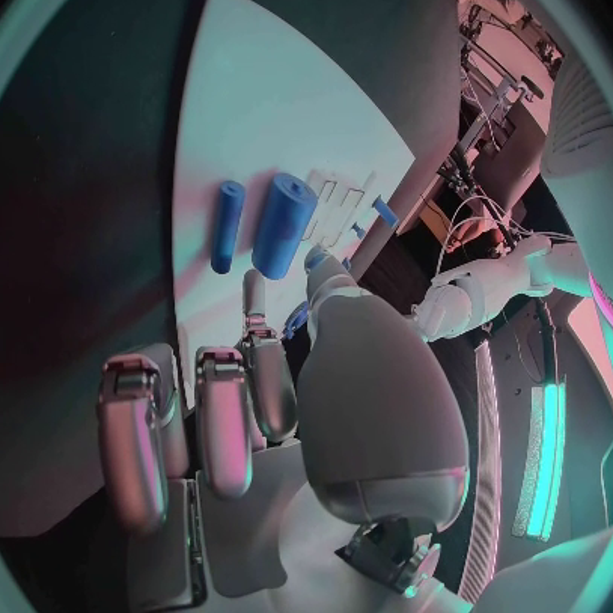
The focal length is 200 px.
(1) What's the camera depth reading for the thick cylinder at (282,220)?
Solution: Somewhere near 12.9 cm.
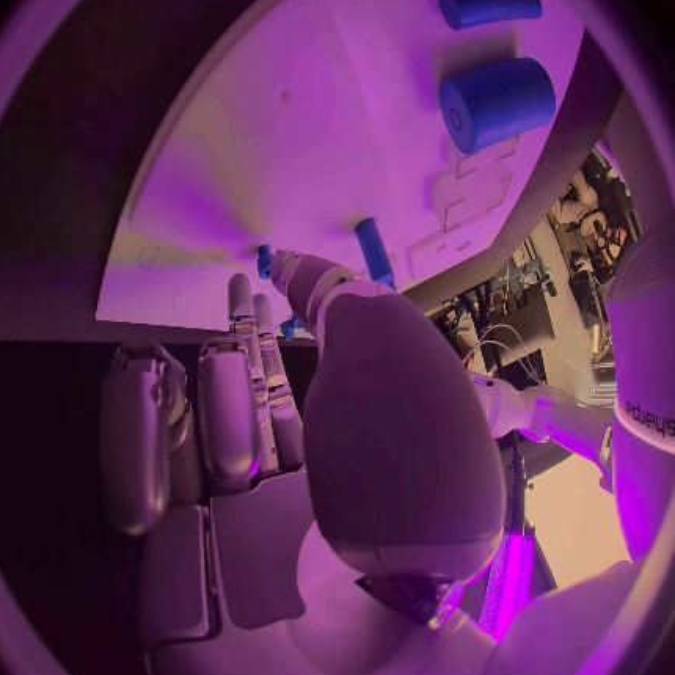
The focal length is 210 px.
(2) What's the camera depth reading for the small blue peg at (266,259)?
Solution: Somewhere near 12.0 cm.
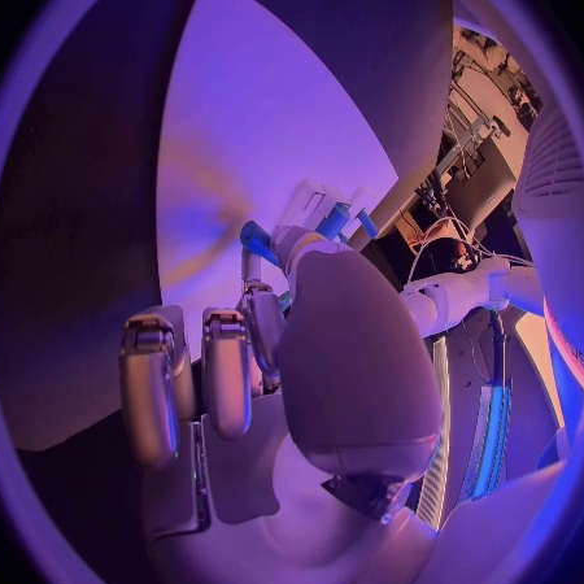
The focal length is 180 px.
(3) What's the camera depth reading for the board at (256,123)?
Solution: Somewhere near 7.5 cm.
